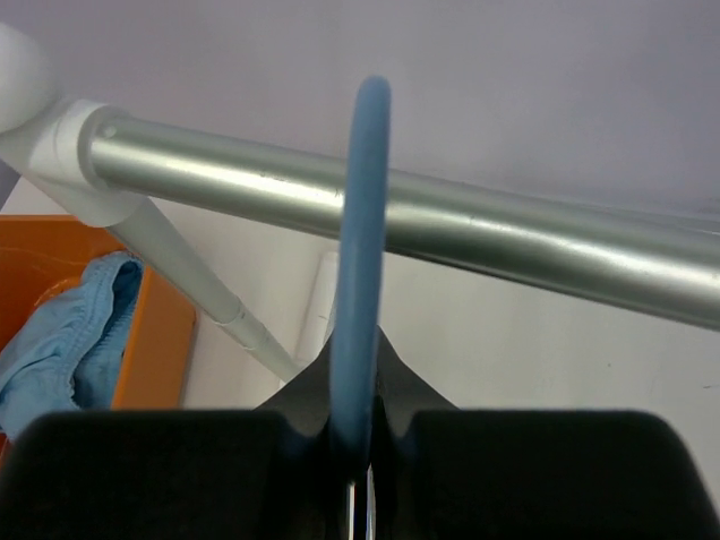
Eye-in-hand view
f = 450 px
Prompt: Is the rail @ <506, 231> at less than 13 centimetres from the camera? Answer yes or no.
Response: Yes.

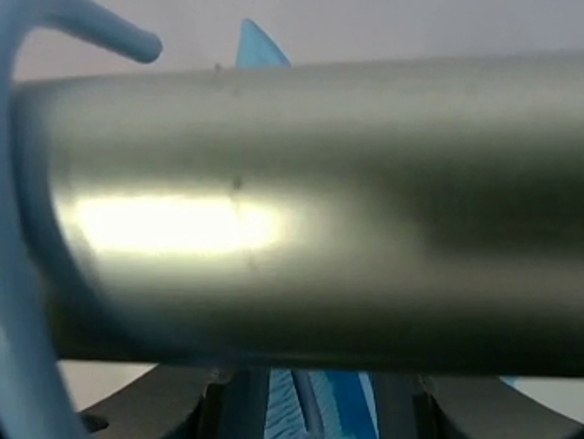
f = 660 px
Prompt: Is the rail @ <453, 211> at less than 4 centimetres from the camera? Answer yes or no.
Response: No.

